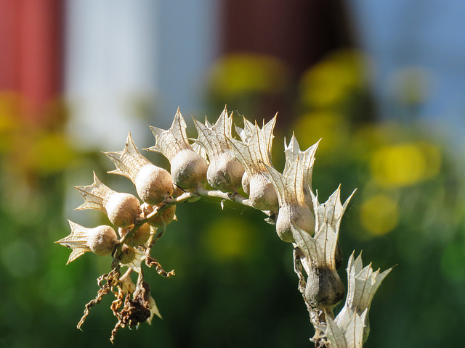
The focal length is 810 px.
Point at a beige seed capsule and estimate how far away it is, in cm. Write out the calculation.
Pixel: (256, 163)
Edge pixels: (249, 122), (262, 209)
Size in pixels = sqrt((262 - 249)**2 + (209 - 122)**2) = 88 px
True size ~ 2.3 cm
Distance from the camera = focal length * true size / size in pixels = 810 * 2.3 / 88 = 21.2 cm
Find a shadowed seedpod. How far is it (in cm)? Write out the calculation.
Pixel: (322, 253)
Edge pixels: (320, 307), (338, 188)
Size in pixels = sqrt((338 - 320)**2 + (307 - 188)**2) = 120 px
True size ~ 3.0 cm
Distance from the camera = focal length * true size / size in pixels = 810 * 3.0 / 120 = 20.2 cm
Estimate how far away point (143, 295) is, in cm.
23.2
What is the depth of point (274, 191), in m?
0.210
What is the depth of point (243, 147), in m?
0.213
